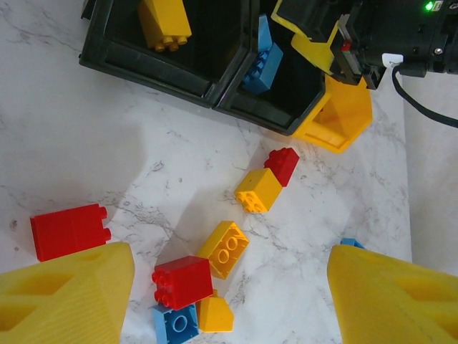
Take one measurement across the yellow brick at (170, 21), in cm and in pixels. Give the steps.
Real span ≈ 4.3 cm
Endpoints: (143, 29), (187, 17)
Span in pixels = √((187 - 143)² + (29 - 17)²) = 46 px
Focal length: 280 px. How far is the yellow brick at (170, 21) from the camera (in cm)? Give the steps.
Distance from the camera = focal length · real span / span in pixels = 280 · 4.3 / 46 = 26.2 cm
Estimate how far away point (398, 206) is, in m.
0.616
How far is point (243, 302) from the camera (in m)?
0.307
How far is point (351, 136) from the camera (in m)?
0.405
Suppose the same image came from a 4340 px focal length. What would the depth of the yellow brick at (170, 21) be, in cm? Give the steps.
Distance from the camera = focal length · real span / span in pixels = 4340 · 4.3 / 46 = 405.7 cm
